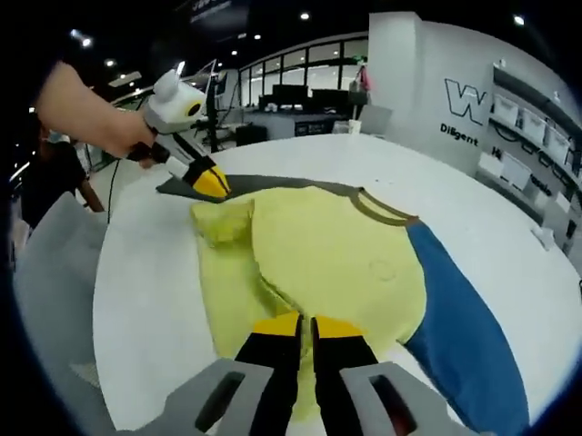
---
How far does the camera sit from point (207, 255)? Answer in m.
Depth: 0.22 metres.
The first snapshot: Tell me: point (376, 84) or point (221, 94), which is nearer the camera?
Point (376, 84).
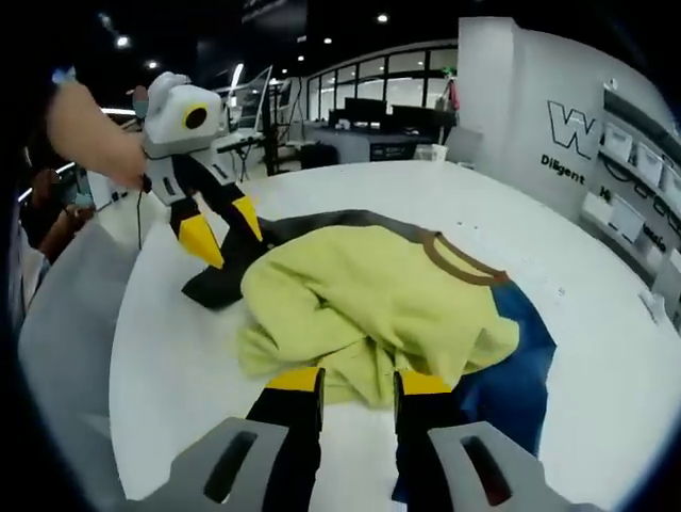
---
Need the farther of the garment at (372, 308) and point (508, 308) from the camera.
That's point (508, 308).
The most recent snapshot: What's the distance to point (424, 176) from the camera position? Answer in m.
Approximately 0.64 metres.
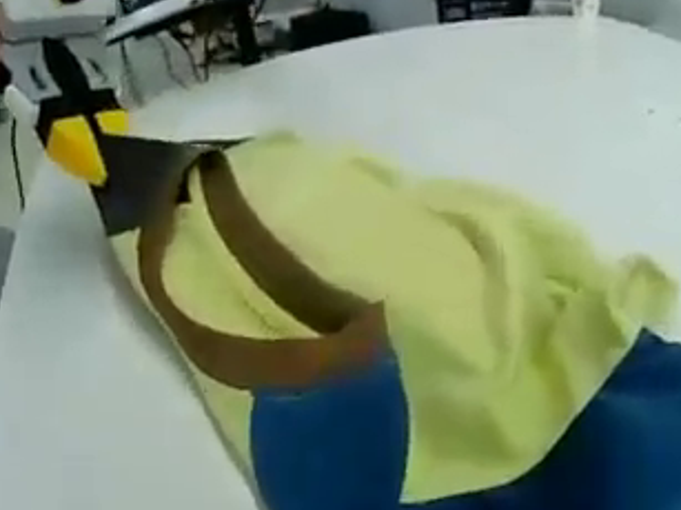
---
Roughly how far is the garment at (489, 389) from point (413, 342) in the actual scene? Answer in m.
0.03 metres or so.
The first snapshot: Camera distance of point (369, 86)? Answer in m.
Estimated at 1.94 metres.
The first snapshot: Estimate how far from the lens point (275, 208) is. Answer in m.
The depth is 0.28 metres.
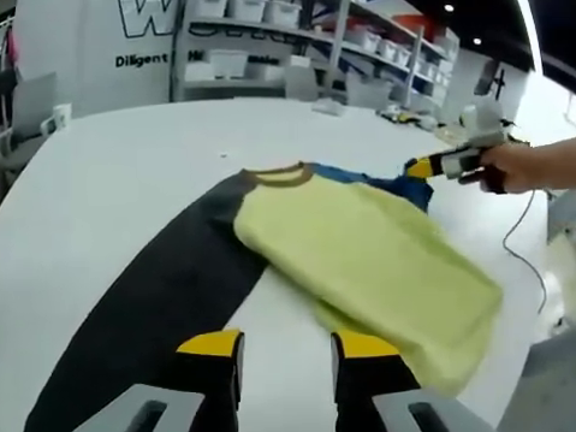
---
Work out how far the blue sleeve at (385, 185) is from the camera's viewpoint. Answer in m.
0.46 metres.
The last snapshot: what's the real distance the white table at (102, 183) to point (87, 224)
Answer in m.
Estimated: 0.11 metres.
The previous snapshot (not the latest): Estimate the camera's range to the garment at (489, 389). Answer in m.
It's roughly 0.15 metres from the lens.
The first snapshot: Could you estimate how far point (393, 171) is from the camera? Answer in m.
I'd estimate 0.49 metres.
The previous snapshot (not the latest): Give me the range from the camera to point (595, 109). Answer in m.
About 0.39 metres.
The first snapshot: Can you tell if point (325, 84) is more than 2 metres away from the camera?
Yes
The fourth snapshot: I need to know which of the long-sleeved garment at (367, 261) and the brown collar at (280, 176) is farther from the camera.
The brown collar is the farther one.
